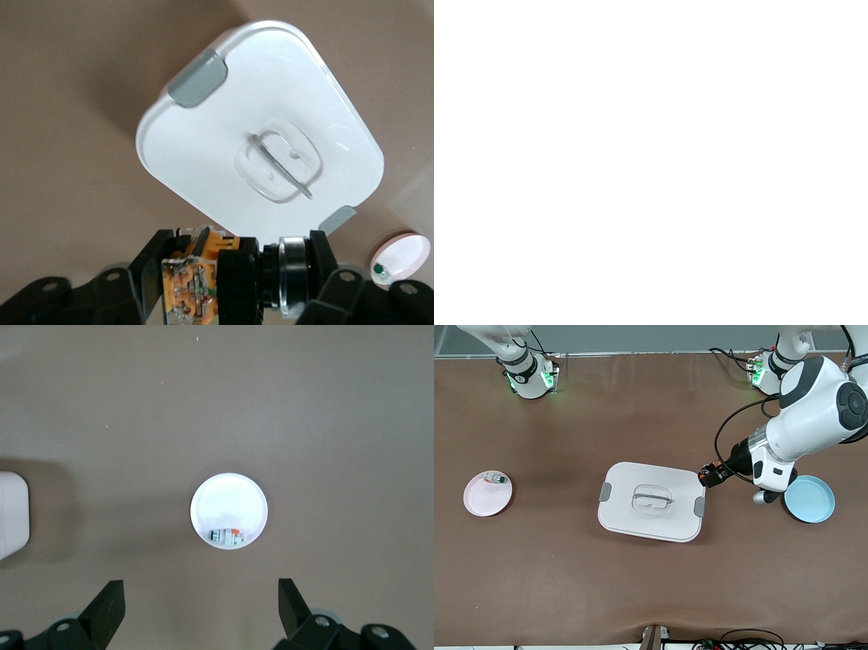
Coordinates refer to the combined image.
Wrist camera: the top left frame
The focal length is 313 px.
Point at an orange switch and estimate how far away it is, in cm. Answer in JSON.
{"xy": [197, 285], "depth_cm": 13.0}
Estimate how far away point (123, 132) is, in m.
0.48
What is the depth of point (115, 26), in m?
0.41
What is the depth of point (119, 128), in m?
0.48
